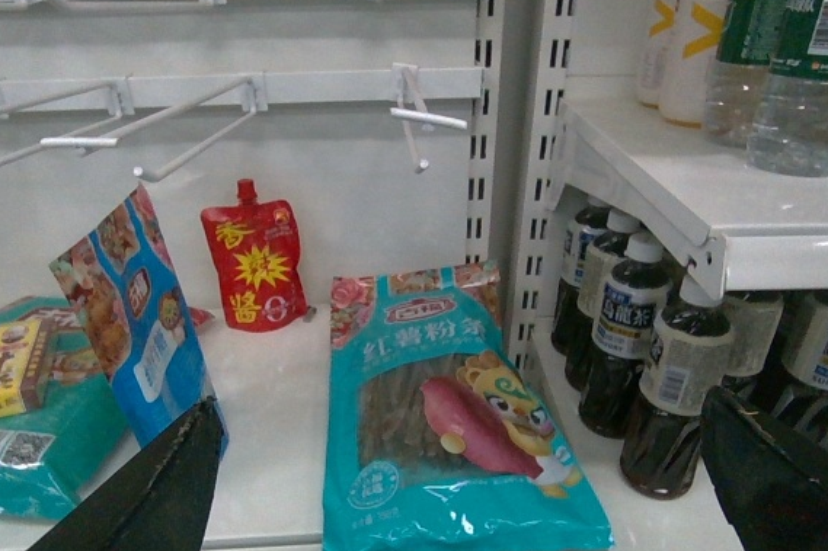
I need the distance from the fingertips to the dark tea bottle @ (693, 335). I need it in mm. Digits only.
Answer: 409
